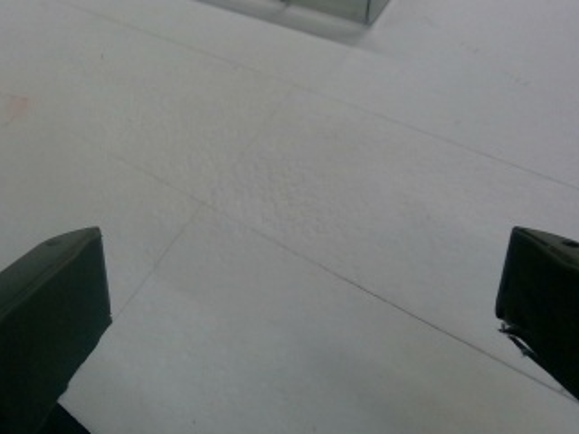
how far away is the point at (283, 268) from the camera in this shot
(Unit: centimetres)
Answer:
18.2 cm
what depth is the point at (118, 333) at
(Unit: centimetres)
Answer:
17.2 cm
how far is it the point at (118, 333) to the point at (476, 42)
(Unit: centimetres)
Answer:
25.6 cm
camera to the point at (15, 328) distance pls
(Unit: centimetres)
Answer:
5.8 cm
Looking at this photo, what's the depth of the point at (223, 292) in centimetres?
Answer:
17.8 cm
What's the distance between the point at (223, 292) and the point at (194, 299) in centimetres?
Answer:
1.4 cm
